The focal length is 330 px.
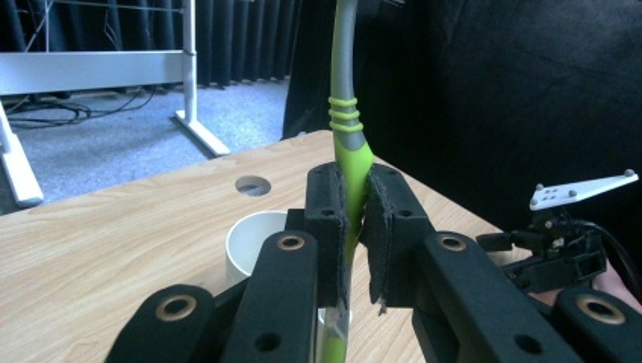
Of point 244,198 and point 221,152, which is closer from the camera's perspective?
point 244,198

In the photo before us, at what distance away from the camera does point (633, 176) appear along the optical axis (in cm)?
32.0

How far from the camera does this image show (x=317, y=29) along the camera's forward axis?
1362 millimetres

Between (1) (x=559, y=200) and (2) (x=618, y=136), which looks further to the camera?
(2) (x=618, y=136)

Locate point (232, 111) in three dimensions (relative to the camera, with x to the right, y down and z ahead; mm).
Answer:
(-553, -441, 2051)

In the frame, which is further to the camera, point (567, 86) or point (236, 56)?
point (236, 56)

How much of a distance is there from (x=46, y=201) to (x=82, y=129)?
553mm

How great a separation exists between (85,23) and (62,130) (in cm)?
54.2

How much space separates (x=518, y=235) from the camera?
406 millimetres

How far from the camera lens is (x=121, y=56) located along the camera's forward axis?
4.635ft

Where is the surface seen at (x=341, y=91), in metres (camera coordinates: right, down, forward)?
(0.006, -0.026, 0.093)

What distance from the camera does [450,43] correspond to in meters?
1.208

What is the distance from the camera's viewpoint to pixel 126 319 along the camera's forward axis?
0.274 meters

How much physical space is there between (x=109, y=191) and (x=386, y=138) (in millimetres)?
1273

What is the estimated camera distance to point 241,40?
2.238 m

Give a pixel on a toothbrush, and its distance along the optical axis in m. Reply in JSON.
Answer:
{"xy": [349, 144], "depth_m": 0.098}

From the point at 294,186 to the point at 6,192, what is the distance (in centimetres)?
131.4

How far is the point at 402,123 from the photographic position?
4.732ft
